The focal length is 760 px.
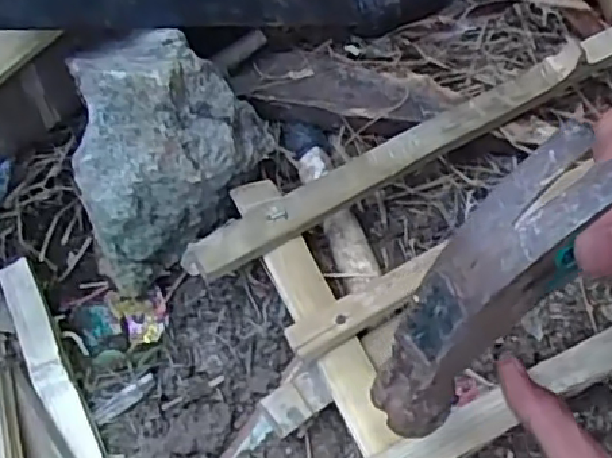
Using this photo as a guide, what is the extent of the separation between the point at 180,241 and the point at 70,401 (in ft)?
0.33

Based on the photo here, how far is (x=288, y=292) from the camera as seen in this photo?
36.9 centimetres

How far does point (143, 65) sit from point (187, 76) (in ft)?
0.07

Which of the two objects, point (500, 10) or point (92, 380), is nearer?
point (92, 380)

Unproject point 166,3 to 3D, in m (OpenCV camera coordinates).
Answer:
(-0.070, -0.113, 0.378)

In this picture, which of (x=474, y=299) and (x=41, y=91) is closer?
(x=474, y=299)

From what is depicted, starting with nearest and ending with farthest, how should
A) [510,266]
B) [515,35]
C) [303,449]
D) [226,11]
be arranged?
[510,266] → [303,449] → [226,11] → [515,35]

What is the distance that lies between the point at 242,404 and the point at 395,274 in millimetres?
95

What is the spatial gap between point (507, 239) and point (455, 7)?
34.4 cm

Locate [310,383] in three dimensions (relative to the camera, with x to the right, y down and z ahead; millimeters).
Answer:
(2, 70, 353)

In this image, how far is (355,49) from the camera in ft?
1.58

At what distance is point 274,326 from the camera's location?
387mm

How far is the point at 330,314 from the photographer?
0.36 metres

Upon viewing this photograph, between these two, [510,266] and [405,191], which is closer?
[510,266]

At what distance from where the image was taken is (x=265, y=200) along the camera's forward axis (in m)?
0.39

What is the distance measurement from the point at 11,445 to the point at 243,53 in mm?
229

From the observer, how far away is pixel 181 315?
39.0 cm

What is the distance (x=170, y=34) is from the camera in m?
0.37

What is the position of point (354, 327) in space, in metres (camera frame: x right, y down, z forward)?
(0.023, 0.046, 0.355)

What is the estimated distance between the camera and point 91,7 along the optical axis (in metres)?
0.35

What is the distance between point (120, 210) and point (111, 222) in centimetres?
1.0

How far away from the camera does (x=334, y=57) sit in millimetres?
460

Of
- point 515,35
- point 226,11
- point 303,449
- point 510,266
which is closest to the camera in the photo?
point 510,266
